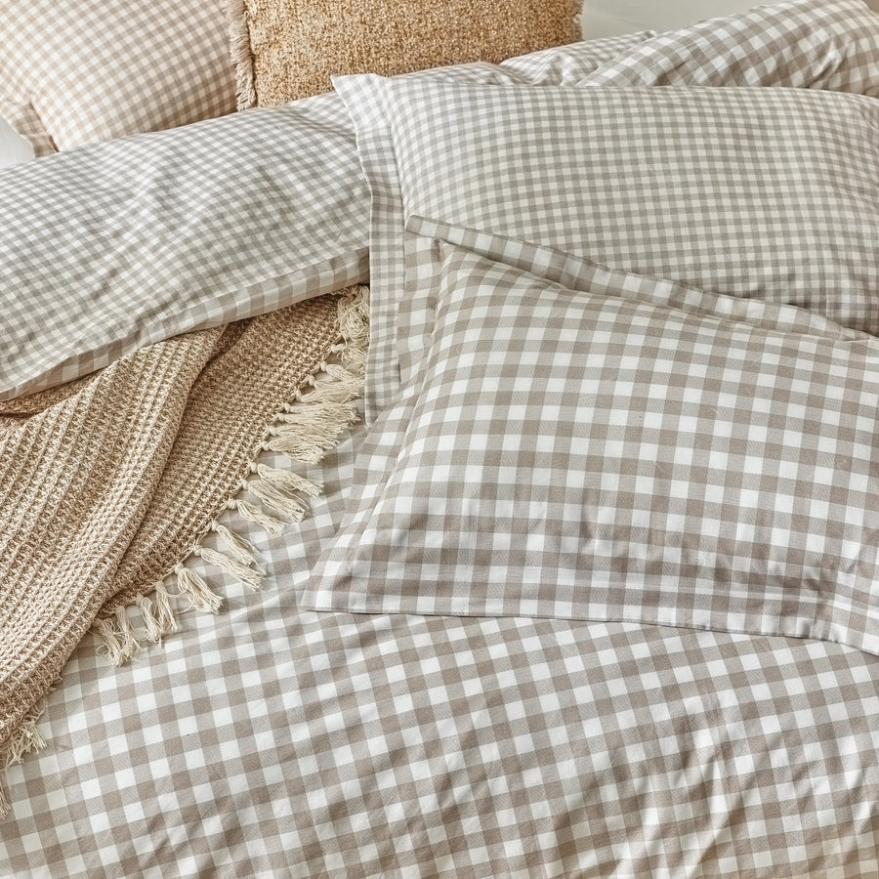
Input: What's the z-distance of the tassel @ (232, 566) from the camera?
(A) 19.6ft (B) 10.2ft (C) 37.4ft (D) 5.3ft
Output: D
